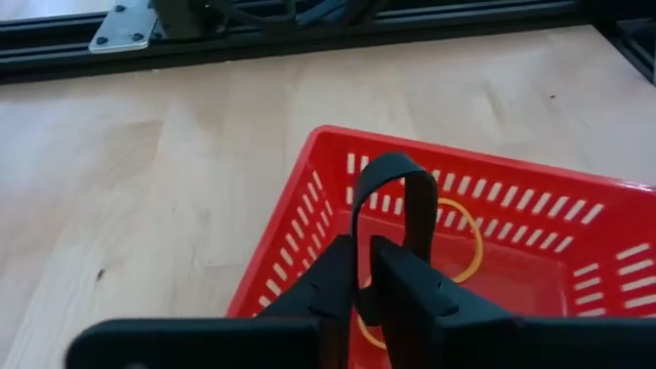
fingertip plane to the red basket seen at 566,220 (centimeters) = 4
the red basket seen at 566,220 horizontal offset from tool tip (centimeters) = 10 to the right
